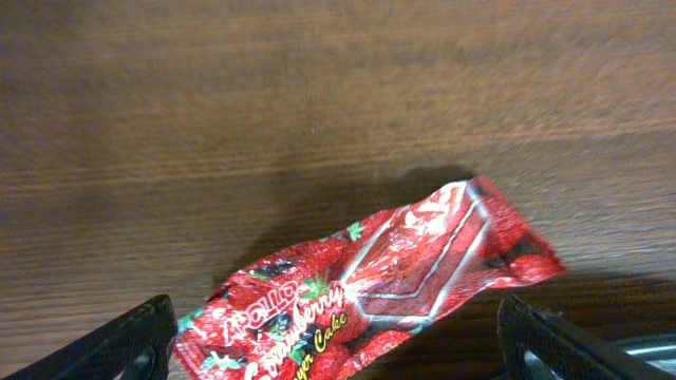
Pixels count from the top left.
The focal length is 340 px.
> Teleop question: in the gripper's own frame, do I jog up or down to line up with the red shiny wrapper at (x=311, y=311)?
down
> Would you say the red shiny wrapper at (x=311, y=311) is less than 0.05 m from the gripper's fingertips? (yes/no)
yes
